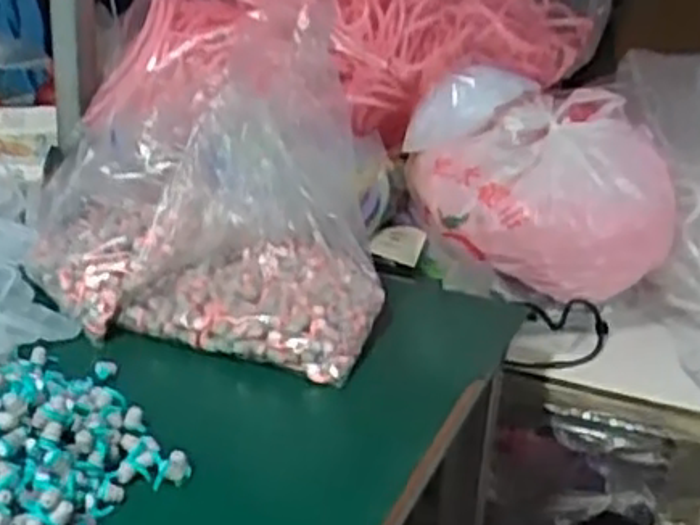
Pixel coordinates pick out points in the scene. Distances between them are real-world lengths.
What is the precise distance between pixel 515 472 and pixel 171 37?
0.529 m

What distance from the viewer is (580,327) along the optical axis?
0.934 metres

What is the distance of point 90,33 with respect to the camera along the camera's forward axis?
35.71 inches

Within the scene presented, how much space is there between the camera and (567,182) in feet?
2.861

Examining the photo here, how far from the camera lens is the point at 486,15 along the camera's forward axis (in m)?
0.988

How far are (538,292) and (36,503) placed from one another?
1.797ft

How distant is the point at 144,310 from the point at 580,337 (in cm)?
44.2

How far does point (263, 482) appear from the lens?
0.620 meters

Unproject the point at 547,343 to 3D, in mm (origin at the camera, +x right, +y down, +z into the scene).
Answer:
(193, 79, 932)

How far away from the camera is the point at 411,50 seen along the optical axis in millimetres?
1008

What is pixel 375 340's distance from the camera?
0.737 m

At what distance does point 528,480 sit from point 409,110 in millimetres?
390

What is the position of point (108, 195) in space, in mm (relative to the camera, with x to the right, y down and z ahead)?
(-199, -55, 782)

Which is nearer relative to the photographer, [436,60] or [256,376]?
[256,376]

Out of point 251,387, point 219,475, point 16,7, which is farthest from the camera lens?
point 16,7

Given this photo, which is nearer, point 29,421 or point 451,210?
point 29,421

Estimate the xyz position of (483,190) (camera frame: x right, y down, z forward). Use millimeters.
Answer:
(123, -66, 880)

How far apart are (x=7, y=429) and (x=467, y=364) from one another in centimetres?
38.9

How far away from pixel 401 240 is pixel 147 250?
0.309 metres

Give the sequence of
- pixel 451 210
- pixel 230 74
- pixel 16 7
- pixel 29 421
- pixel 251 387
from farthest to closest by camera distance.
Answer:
1. pixel 16 7
2. pixel 451 210
3. pixel 230 74
4. pixel 251 387
5. pixel 29 421

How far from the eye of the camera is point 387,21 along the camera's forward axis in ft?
3.092

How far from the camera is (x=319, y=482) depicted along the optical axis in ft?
2.083
